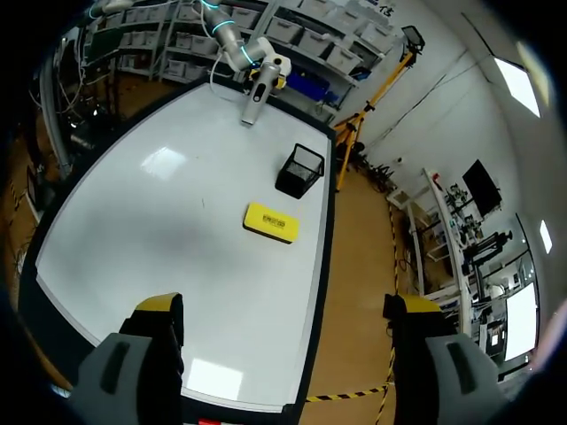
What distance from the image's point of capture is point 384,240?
187.7cm

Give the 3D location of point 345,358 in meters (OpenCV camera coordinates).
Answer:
(0.425, 1.042, 1.037)

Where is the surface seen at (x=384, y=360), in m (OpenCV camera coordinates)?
(0.865, 1.289, 1.126)

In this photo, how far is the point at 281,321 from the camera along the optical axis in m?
0.294

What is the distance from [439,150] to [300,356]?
10.464 feet

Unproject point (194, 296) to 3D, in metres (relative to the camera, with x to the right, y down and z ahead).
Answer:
(-0.150, 0.127, 0.252)

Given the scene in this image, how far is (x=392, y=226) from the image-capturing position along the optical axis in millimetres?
2097

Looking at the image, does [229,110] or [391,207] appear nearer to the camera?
[229,110]

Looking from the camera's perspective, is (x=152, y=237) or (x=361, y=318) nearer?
(x=152, y=237)

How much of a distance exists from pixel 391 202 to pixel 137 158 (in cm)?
276.1

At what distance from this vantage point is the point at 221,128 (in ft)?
1.550

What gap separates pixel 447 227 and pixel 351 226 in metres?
0.988

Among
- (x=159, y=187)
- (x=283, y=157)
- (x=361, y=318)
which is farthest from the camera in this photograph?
(x=361, y=318)

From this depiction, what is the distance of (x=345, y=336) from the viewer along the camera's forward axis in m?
1.134

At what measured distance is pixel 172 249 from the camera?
27.2 cm

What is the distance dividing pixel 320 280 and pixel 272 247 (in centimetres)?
12.5

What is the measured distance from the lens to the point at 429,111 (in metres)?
1.668

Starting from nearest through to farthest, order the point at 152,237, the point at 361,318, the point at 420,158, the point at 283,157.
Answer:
the point at 152,237 < the point at 283,157 < the point at 361,318 < the point at 420,158

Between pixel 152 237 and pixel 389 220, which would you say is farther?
pixel 389 220

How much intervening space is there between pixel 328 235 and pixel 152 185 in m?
0.415

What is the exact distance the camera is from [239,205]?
37.6 cm

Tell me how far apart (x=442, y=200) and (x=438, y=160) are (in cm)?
117.3

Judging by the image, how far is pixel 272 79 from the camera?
0.368 metres
